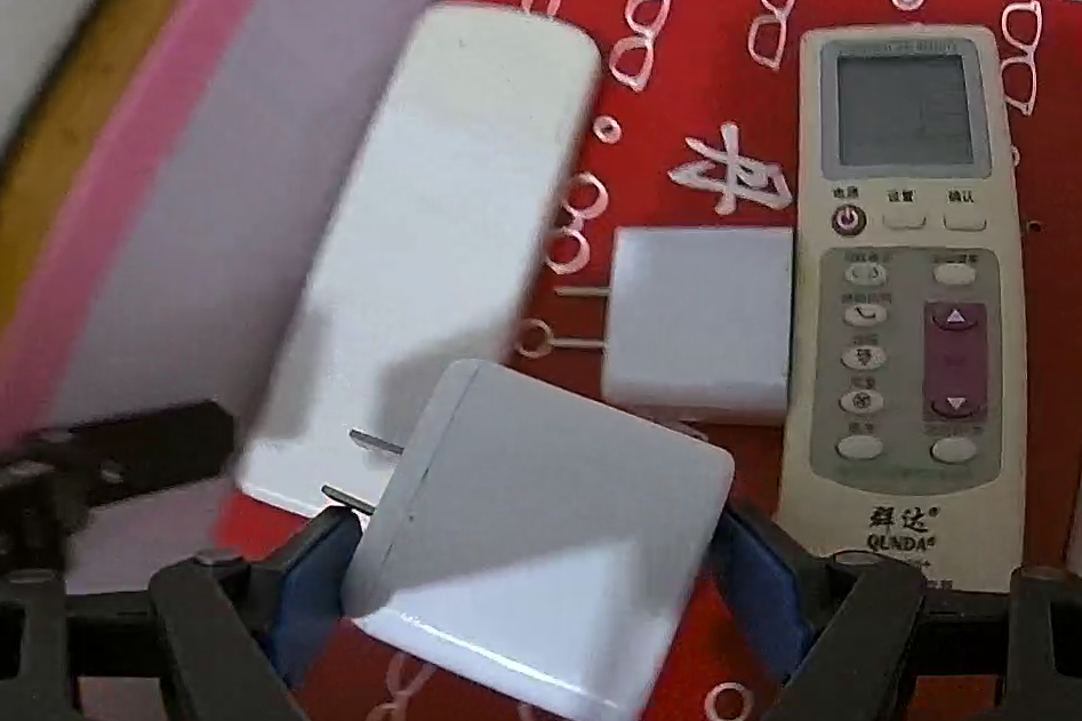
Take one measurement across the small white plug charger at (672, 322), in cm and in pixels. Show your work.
Actual size ≈ 4.1 cm
Edge pixels: (605, 320), (789, 327)
Size in pixels = √((789 - 605)² + (327 - 320)²) = 184 px
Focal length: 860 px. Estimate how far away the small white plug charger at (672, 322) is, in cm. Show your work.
Depth = focal length × actual size / size in pixels = 860 × 4.1 / 184 = 19.2 cm
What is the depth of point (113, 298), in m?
0.175
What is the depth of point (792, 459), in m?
0.175
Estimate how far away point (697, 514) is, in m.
0.129
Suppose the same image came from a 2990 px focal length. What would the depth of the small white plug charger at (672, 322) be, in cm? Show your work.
Depth = focal length × actual size / size in pixels = 2990 × 4.1 / 184 = 66.6 cm
